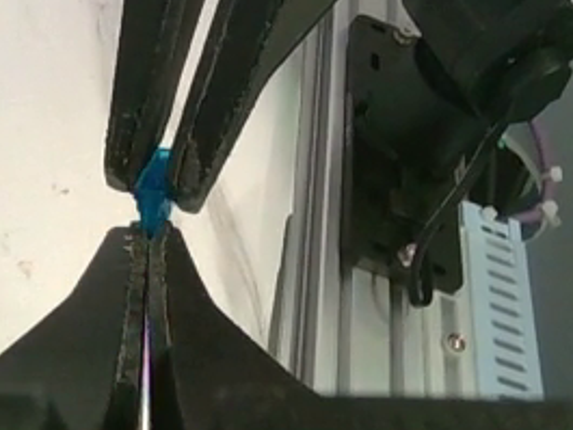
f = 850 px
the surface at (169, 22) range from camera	4.9 inches
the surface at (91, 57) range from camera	17.8 inches
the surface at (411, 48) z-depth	20.2 inches
